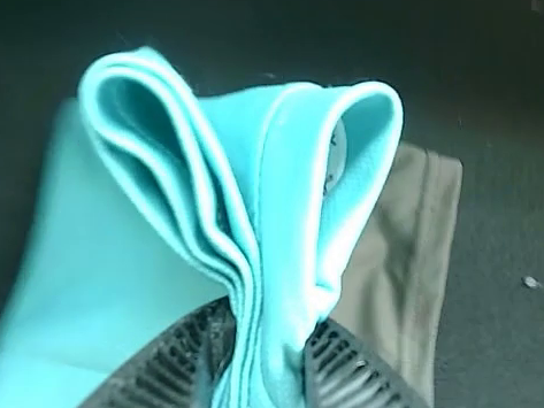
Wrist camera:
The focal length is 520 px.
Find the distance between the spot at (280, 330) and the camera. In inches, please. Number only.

4.6

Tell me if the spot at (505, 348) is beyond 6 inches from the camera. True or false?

True.

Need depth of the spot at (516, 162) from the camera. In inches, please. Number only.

12.1

